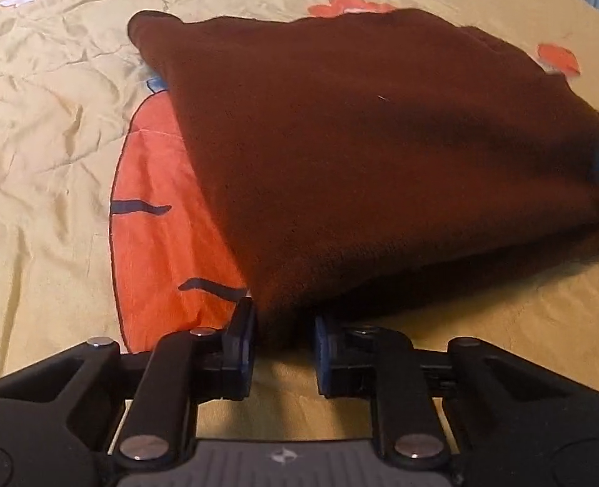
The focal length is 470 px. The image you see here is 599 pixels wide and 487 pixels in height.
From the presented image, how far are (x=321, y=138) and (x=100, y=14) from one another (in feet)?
1.101

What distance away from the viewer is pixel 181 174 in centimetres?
21.5

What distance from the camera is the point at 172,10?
1.287 feet

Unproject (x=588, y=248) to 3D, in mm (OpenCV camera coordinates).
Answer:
(139, 6, 194)

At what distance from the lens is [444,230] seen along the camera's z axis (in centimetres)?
14.8

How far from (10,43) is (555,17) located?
628 mm

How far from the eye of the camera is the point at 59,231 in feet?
0.613

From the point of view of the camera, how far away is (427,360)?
9.8cm

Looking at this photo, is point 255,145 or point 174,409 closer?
point 174,409

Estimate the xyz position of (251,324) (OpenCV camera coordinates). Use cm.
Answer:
(-1.3, 2.2, 12.5)

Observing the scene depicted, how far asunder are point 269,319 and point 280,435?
39 mm

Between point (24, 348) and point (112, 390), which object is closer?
point (112, 390)

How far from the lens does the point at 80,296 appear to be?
167 mm

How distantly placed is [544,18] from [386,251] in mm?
523

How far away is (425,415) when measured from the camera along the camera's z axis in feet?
0.234

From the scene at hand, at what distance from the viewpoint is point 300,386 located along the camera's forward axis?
151mm

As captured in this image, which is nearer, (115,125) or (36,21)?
(115,125)

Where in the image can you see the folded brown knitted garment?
(371,131)
